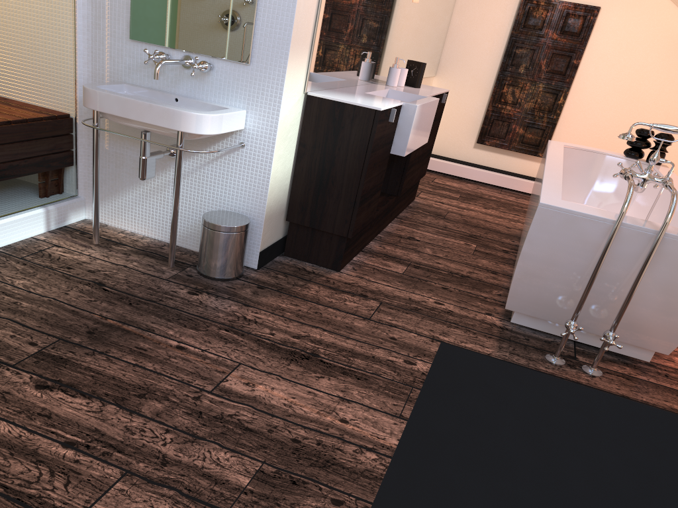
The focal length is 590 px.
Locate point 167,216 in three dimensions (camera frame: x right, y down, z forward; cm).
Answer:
(-87, -31, 297)

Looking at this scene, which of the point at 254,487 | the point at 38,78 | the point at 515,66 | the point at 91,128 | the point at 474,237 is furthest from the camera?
the point at 515,66

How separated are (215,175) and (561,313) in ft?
5.65

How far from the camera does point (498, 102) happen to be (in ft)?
17.8

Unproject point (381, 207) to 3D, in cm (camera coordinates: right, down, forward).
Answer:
(25, -42, 355)

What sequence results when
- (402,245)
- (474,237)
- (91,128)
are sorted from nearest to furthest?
(91,128)
(402,245)
(474,237)

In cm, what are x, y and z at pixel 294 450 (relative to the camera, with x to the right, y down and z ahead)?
(-13, 52, 177)

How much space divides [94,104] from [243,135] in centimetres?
63

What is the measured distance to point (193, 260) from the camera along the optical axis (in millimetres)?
2883

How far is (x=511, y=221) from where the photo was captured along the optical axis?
4538 mm

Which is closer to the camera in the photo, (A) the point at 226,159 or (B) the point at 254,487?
(B) the point at 254,487

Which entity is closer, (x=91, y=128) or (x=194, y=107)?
(x=194, y=107)

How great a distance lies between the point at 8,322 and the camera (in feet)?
6.96

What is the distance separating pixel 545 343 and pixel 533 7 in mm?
3645

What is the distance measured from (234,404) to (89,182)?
173 cm

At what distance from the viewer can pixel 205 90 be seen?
2.64 metres

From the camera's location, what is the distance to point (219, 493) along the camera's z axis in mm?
1580

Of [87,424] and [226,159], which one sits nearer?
[87,424]

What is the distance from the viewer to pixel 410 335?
2.55m

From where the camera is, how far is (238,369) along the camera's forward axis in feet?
6.89

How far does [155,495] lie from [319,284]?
1.50 meters

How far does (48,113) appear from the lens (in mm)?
2705

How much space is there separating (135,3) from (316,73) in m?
0.85
